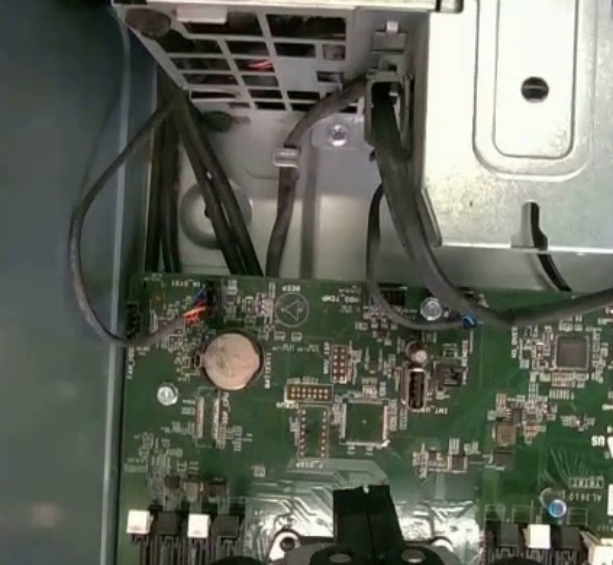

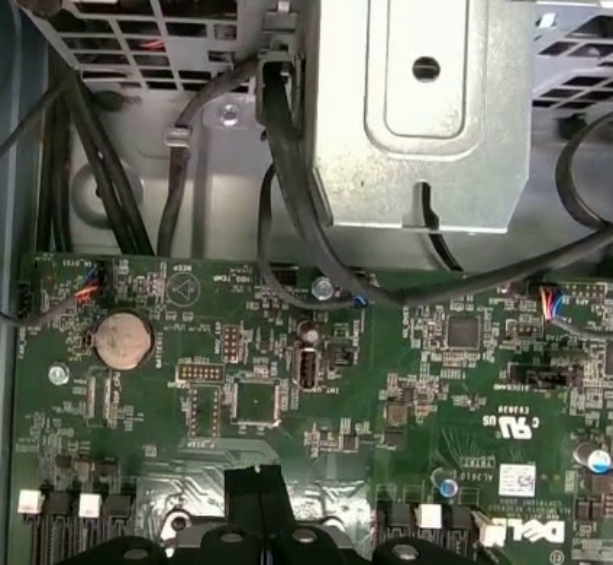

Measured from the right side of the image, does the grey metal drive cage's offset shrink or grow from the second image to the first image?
shrink
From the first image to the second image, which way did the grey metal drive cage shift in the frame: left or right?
left
